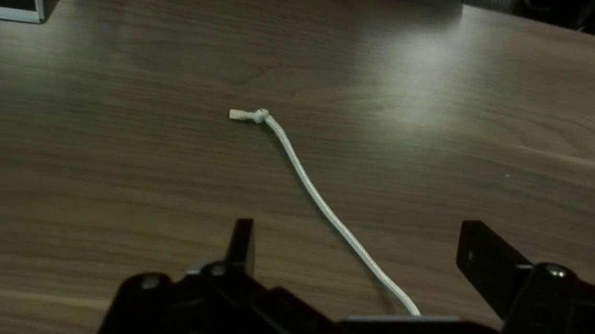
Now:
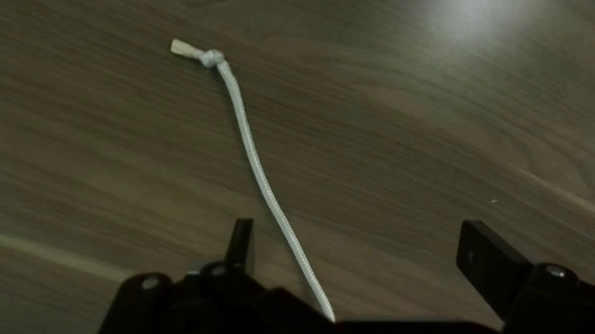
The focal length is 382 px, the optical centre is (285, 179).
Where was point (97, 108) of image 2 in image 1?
[180, 174]
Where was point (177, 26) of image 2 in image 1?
[229, 101]
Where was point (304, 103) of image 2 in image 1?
[335, 134]
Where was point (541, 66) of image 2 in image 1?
[495, 68]
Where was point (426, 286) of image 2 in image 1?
hidden
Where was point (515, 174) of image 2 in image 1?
[514, 150]
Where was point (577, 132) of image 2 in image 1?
[544, 107]
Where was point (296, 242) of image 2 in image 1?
[362, 248]
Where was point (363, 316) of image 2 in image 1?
[441, 306]
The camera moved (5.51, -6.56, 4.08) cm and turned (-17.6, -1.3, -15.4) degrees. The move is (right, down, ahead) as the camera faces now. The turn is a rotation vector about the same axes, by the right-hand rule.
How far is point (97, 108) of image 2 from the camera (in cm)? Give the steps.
In image 1: (180, 174)
Lens distortion: small
With the camera's turn undone = (180, 174) rotated by (17.6, 1.3, 15.4) degrees = (205, 25)
Shift in x = 205 - 97 = 108 px
Pixels from centre = 205 - 285 = -80 px
Depth = (focal length * move right - pixels from centre * move ahead) / shift = (382 * 5.51 - (-80) * 4.08) / 108 = (2104.82 - (-326.4)) / 108 = 2431.22 / 108 = 22.5 cm
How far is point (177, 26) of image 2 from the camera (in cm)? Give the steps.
In image 1: (229, 101)
Lens distortion: small
With the camera's turn undone = (229, 101) rotated by (17.6, 1.3, 15.4) degrees = (274, -45)
Shift in x = 274 - 177 = 97 px
Pixels from centre = 274 - 285 = -11 px
Depth = (focal length * move right - pixels from centre * move ahead) / shift = (382 * 5.51 - (-11) * 4.08) / 97 = (2104.82 - (-44.88)) / 97 = 2149.7 / 97 = 22.2 cm
